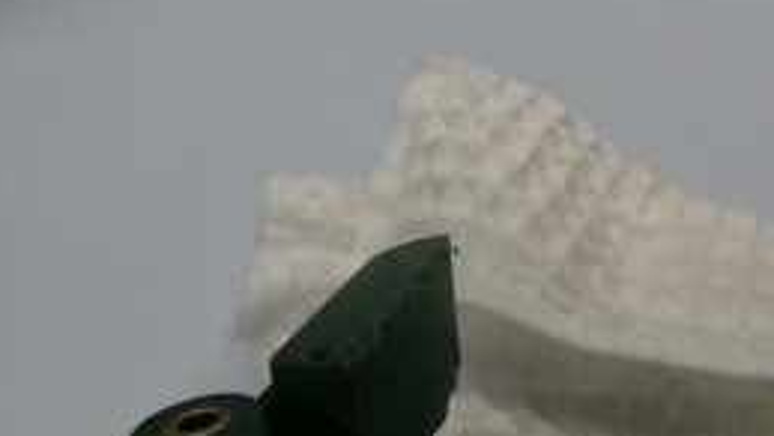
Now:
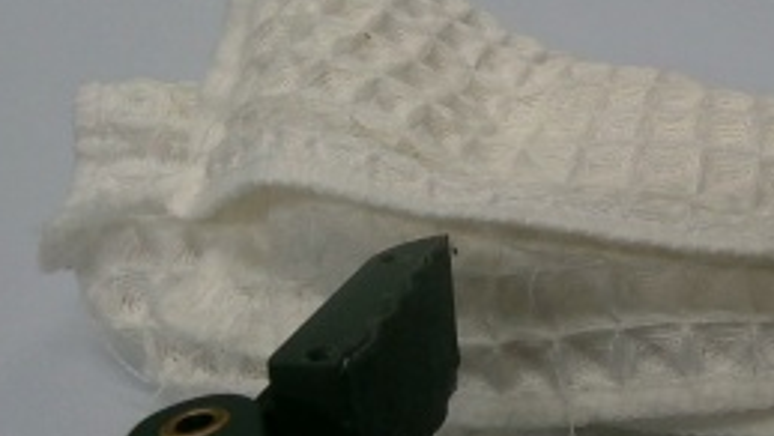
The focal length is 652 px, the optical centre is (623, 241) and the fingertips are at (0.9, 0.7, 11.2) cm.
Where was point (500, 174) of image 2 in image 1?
[633, 309]
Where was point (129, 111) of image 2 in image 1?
[306, 206]
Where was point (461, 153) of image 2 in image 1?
[602, 286]
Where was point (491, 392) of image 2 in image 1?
out of view
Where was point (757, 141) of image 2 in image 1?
out of view
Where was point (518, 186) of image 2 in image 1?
[650, 322]
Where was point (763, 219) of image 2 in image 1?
out of view
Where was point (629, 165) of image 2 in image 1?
[739, 310]
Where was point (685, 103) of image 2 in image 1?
out of view
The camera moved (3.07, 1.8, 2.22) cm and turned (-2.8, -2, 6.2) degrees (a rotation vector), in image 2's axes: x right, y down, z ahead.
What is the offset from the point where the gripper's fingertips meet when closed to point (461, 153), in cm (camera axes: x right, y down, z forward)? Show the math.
In image 1: (602, 286)
Lens distortion: small
Without the rotation = (602, 286) rotated by (2.8, 2, -6.2) degrees = (628, 255)
Parallax in x = 628 − 461 = 167 px
Pixels from centre = 628 − 623 = 5 px
Depth = (focal length × move right − pixels from centre × move ahead) / parallax = (652 × 3.07 − 5 × 2.22) / 167 = (2001.64 − 11.1) / 167 = 1990.54 / 167 = 11.9 cm
Right of the camera = (x − centre x) × depth / focal length = (461 − 623) × 11.9 / 652 = -3.0 cm
Down from the camera = (y − centre y) × depth / focal length = (153 − 241) × 11.9 / 652 = -1.6 cm
From the fingertips = (right, down, depth) − fingertips = (-3.0, -1.6, 11.9) − (0.9, 0.7, 11.2) = (-3.9, -2.3, 0.7) cm
Between the fingers? no
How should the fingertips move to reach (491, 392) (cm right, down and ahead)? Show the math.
In image 1: out of view, so can't triangulate
Estimated depth ≈ 10.6 cm
Right of the camera = (x − centre x) × depth / focal length = (491 − 623) × 10.6 / 652 = -2.1 cm
Down from the camera = (y − centre y) × depth / focal length = (392 − 241) × 10.6 / 652 = 2.5 cm
From the fingertips = (right, down, depth) − fingertips = (-2.1, 2.5, 10.6) − (0.9, 0.7, 11.2) = (-3.0, 1.8, -0.6) cm
Between the fingers? maybe
